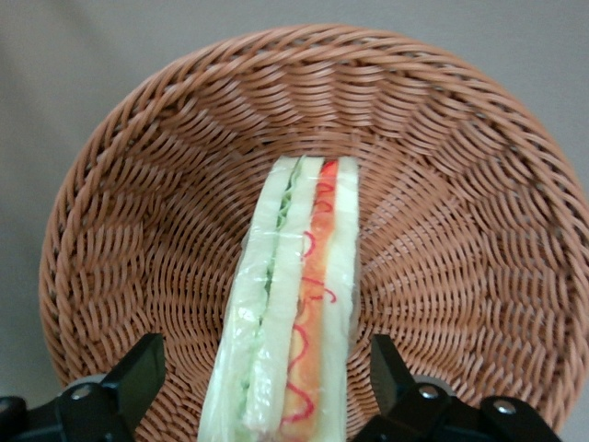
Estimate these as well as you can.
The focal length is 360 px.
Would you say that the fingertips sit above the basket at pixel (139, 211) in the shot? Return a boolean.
False.
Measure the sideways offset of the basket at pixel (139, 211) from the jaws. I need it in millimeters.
Left by 82 mm.
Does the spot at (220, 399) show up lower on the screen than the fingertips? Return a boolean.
True.
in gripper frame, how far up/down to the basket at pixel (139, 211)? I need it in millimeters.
Up by 52 mm.
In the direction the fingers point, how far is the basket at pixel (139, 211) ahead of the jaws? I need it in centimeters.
5.9 cm.
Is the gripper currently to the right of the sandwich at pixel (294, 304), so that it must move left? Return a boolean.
False
